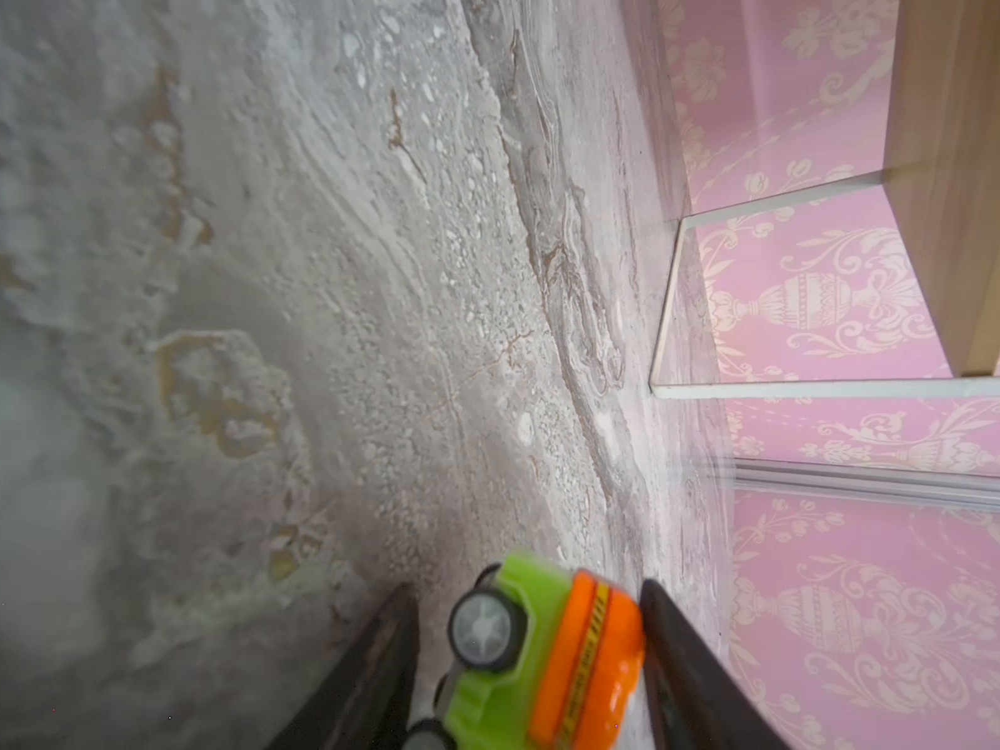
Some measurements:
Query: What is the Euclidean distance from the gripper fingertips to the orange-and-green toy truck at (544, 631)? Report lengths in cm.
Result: 1.9 cm
